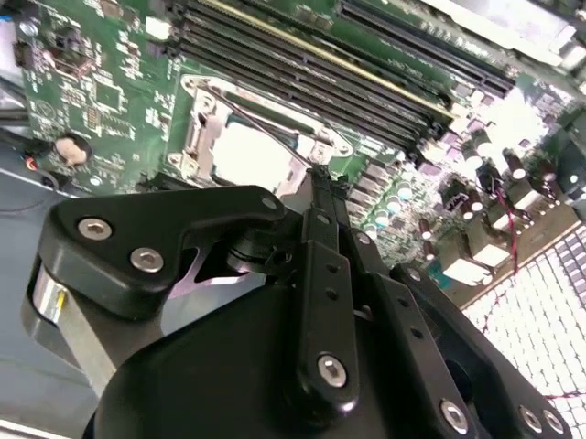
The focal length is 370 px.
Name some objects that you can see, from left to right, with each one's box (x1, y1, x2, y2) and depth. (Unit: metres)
- green motherboard: [16, 0, 586, 264], 0.161 m
- black RAM slot: [179, 43, 418, 154], 0.189 m
- black RAM slot: [185, 27, 427, 141], 0.177 m
- black RAM slot: [186, 1, 446, 123], 0.187 m
- black RAM slot: [339, 0, 515, 97], 0.159 m

